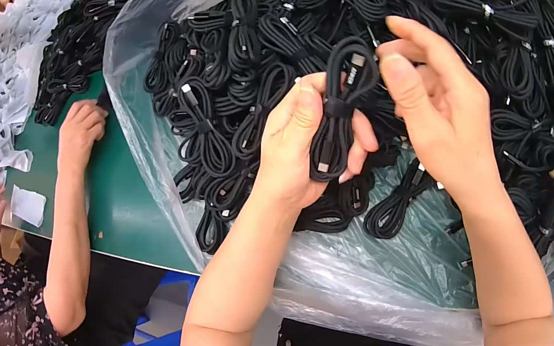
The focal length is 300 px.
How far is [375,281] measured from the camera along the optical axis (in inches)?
12.25

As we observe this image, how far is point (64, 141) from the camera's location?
407 millimetres

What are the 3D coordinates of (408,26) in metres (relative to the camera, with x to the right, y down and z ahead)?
(0.086, -0.103, 0.174)

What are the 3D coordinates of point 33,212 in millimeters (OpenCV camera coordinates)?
(-512, 56, 480)

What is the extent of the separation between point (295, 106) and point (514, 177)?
0.815ft

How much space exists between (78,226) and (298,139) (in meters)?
0.393

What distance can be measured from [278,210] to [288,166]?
0.158ft

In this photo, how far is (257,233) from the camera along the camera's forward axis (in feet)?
0.888

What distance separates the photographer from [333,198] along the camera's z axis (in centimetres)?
33.7

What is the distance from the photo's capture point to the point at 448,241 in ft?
1.009

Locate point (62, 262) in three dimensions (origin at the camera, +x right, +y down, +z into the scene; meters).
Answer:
(-0.333, 0.122, 0.364)

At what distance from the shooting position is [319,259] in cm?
32.8

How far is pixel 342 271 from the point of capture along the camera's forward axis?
12.47 inches

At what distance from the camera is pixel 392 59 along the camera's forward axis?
154mm

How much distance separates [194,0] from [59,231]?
1.322 feet

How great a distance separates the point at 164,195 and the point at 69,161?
0.691 feet

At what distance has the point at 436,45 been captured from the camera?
16.0 centimetres
